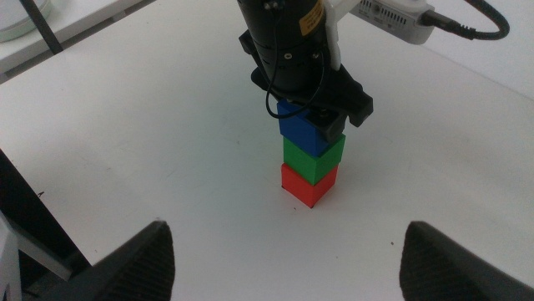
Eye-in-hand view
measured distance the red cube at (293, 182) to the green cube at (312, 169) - 2.3 inches
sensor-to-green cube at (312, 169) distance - 16.2 inches
